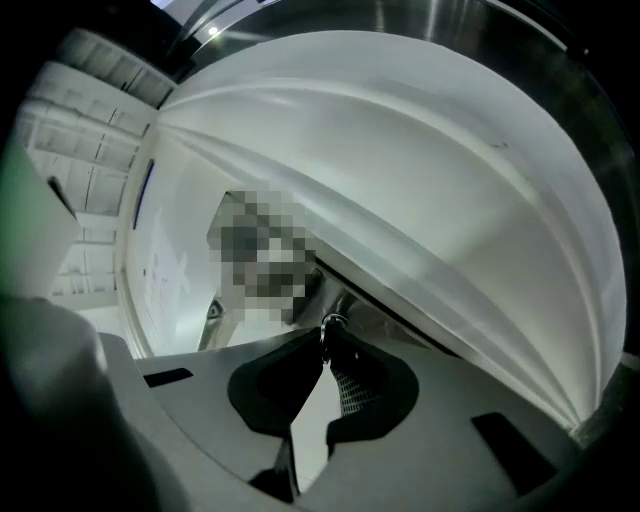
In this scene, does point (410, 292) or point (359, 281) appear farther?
point (359, 281)

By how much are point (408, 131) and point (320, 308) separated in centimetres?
13.5

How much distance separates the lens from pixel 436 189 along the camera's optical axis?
0.066 metres

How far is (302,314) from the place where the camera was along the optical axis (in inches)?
4.96

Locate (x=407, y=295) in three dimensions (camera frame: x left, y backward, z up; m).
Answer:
(-0.050, -0.081, -0.024)

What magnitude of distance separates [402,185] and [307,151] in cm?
6.5

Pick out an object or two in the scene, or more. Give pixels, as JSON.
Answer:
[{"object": "small metal ring", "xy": [327, 320]}]

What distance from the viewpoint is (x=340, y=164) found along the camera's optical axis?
8.4cm

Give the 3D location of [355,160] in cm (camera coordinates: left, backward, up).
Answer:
(-1.9, -8.0, 5.5)

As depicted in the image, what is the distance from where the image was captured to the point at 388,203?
0.078 m

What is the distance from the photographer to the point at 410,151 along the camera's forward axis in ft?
0.218

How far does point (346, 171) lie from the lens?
83 millimetres

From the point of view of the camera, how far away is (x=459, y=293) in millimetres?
68

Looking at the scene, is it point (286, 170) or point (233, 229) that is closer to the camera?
point (286, 170)

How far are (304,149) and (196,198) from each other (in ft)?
0.712

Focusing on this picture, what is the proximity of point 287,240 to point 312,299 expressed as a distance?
0.187ft

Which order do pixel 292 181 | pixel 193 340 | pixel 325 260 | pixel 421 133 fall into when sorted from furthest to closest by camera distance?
1. pixel 193 340
2. pixel 325 260
3. pixel 292 181
4. pixel 421 133

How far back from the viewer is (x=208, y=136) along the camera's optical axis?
14.0cm
